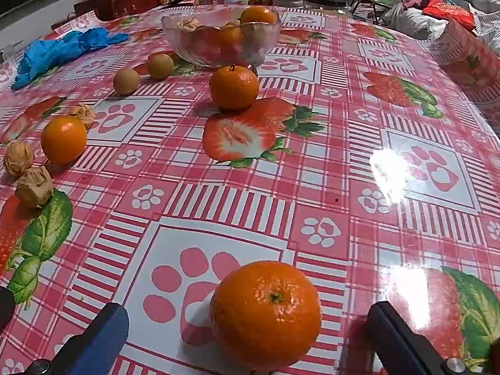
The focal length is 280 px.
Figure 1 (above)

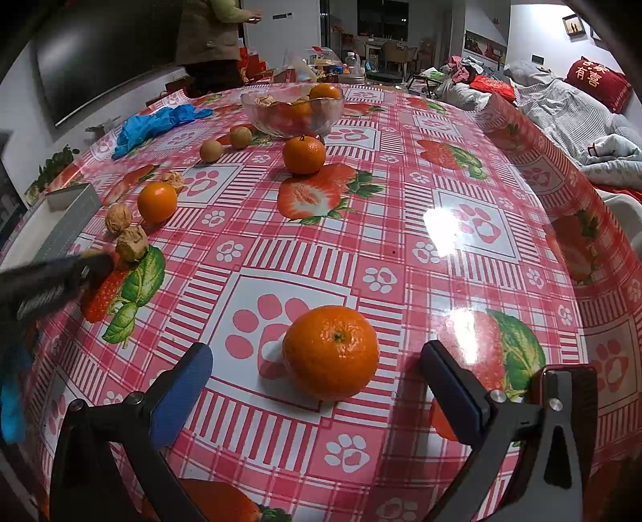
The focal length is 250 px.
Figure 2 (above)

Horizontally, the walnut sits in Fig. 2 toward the left.
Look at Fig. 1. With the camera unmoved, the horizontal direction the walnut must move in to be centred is right.
